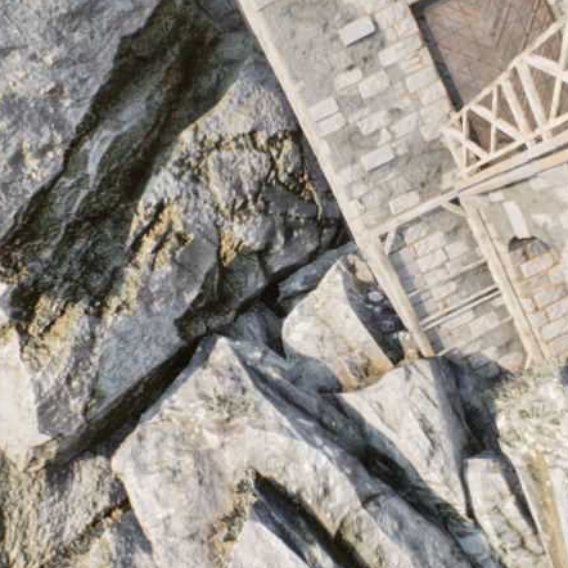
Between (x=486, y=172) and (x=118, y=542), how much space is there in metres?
10.7

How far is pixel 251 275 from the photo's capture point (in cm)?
1061

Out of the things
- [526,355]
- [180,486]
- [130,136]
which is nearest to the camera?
[180,486]

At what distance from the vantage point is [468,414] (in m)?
8.90

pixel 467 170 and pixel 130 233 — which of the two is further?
pixel 130 233

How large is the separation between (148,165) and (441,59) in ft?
23.9

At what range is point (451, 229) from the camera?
9.22 metres

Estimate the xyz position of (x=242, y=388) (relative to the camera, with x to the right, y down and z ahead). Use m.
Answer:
(-0.88, 2.31, 9.05)

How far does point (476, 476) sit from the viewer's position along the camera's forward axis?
7755mm

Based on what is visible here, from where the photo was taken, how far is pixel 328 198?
1114 centimetres

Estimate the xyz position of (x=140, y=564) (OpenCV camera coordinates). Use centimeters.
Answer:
(-297, 590, 873)

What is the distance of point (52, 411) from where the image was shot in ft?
29.0

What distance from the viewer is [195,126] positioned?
1039 cm

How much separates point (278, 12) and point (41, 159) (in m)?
5.97

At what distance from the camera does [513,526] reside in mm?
7372

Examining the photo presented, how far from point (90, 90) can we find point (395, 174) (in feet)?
23.3

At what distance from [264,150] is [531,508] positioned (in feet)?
32.3

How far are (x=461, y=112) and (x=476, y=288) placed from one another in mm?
3987

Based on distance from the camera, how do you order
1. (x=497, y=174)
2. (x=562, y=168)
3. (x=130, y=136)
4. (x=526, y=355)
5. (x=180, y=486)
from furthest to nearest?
(x=130, y=136) → (x=526, y=355) → (x=180, y=486) → (x=497, y=174) → (x=562, y=168)

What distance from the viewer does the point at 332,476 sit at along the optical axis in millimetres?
7604

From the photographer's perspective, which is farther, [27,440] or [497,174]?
[27,440]

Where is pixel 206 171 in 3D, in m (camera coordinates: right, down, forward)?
(-1.86, -2.74, 10.35)

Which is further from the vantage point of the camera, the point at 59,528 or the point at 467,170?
the point at 59,528
